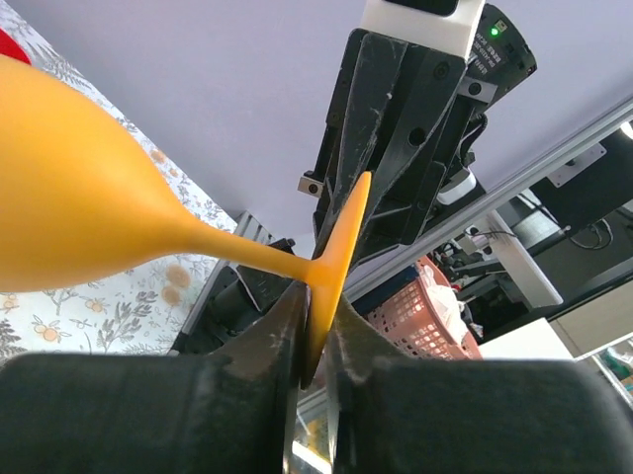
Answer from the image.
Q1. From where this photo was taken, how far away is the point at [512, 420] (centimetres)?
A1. 3.0 cm.

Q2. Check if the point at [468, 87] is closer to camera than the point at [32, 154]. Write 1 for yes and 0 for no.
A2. 0

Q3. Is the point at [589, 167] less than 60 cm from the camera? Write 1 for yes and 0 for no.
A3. 0

